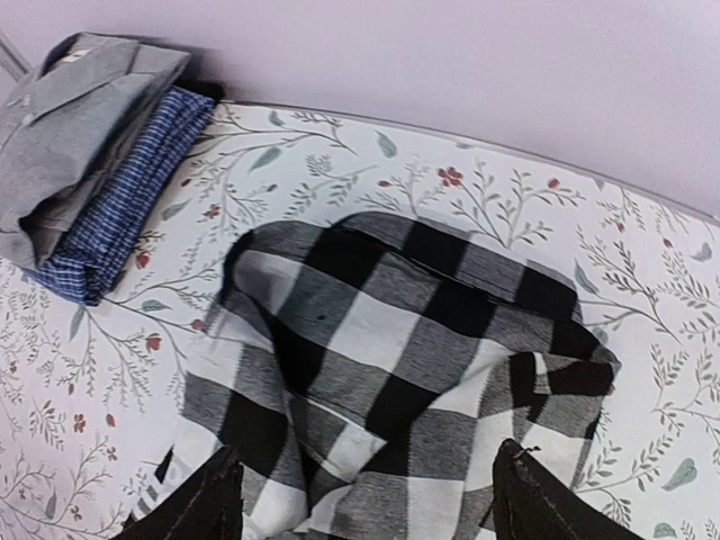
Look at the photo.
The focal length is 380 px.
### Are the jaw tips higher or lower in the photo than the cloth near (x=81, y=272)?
The jaw tips are lower in the photo.

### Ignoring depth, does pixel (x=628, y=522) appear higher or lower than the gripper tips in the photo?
Pixel (x=628, y=522) is lower in the photo.

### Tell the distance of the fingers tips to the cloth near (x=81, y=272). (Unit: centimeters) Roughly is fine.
26 cm away.

